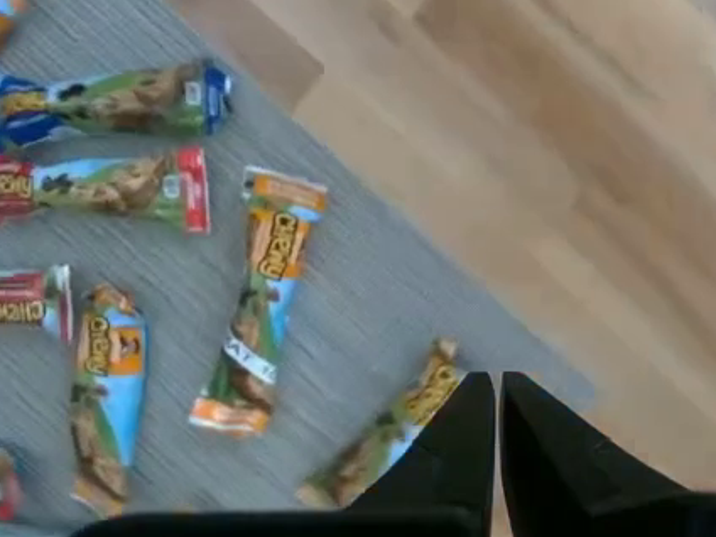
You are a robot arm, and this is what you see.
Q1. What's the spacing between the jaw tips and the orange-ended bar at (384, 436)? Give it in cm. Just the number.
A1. 18.7

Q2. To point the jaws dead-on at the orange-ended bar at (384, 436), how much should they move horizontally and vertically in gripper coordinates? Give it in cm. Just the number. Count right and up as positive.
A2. (-3.9, -11.1)

